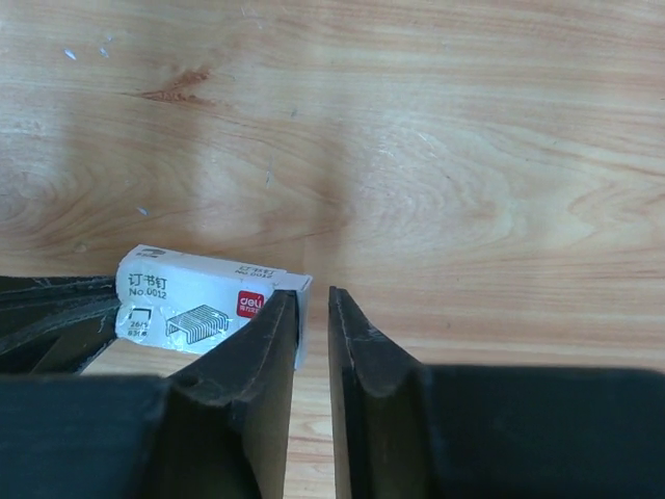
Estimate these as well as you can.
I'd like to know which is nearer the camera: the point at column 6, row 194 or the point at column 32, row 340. the point at column 32, row 340
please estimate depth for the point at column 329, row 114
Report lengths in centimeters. roughly 14.7 cm
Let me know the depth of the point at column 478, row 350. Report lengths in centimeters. roughly 17.7 cm
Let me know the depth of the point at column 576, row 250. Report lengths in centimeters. roughly 16.6 cm
